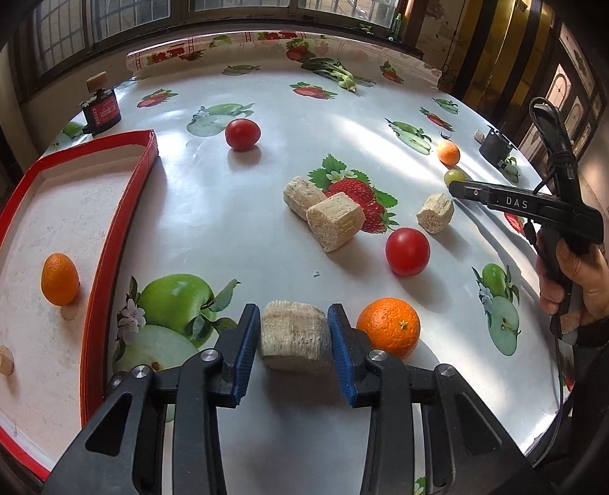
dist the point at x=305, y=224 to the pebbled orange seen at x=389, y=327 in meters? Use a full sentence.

The point at x=305, y=224 and the pebbled orange seen at x=389, y=327 sit about 0.094 meters from each other.

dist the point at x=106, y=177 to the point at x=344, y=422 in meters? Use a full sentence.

The point at x=106, y=177 and the point at x=344, y=422 sit about 0.281 meters from each other.

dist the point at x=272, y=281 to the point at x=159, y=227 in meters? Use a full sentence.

The point at x=272, y=281 and the point at x=159, y=227 sit about 0.094 meters from each other.

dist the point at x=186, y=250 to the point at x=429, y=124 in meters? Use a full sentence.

The point at x=186, y=250 and the point at x=429, y=124 sit about 0.436 meters from each other.

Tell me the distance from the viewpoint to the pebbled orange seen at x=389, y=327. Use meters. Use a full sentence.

In this image, the depth of the pebbled orange seen at x=389, y=327 is roughly 0.105 meters.

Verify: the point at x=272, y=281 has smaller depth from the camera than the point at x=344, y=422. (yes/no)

no

